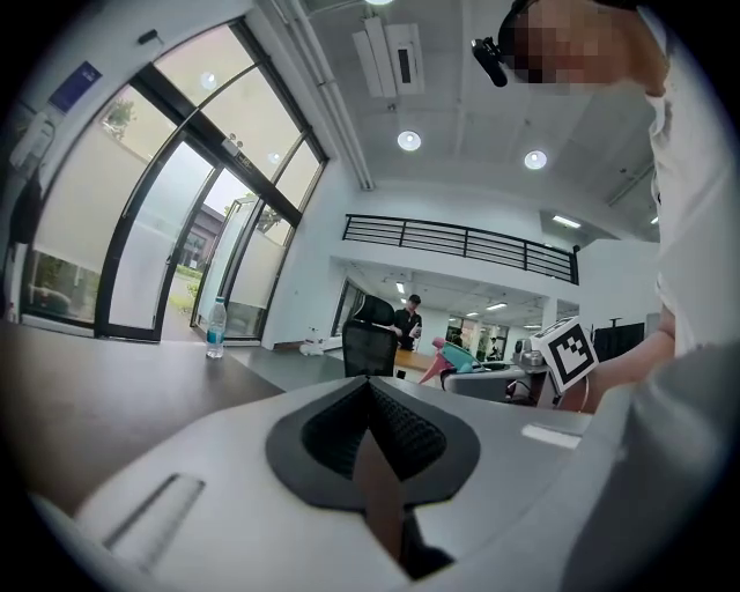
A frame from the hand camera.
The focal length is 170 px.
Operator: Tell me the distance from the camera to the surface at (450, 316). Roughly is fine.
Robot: Approx. 6.2 meters
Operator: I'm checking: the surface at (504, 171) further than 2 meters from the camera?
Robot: Yes
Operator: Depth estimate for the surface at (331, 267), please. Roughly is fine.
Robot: Approx. 4.4 meters
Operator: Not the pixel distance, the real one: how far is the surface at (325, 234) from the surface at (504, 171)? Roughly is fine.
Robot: Approx. 5.0 meters
